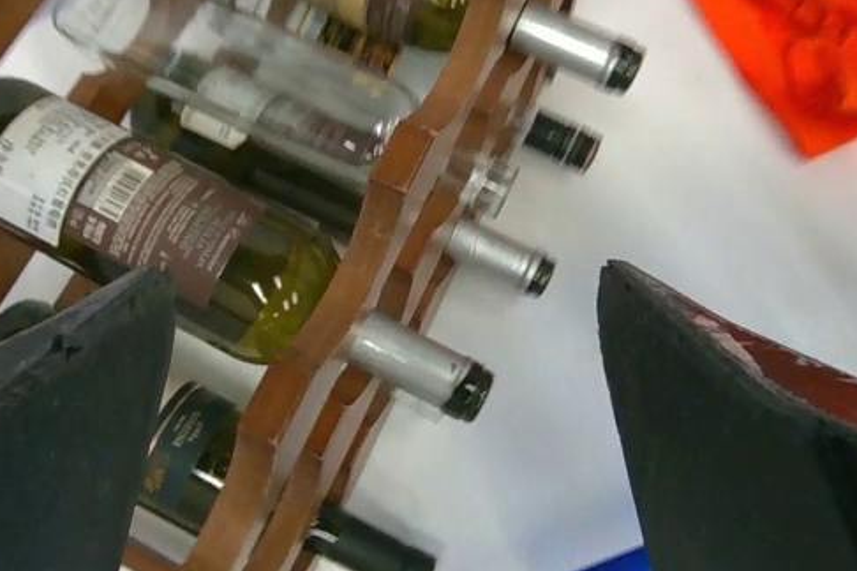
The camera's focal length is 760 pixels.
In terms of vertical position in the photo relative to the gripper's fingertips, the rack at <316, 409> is further down.
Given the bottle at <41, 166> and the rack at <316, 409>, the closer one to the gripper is the rack.
